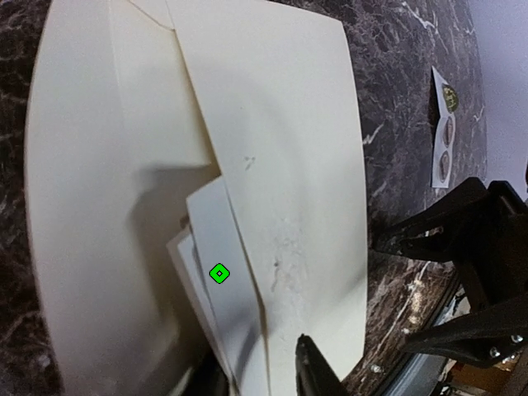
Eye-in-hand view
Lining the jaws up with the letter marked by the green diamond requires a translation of 0.6 inches left and 1.2 inches up.
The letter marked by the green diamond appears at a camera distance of 3.4 inches.
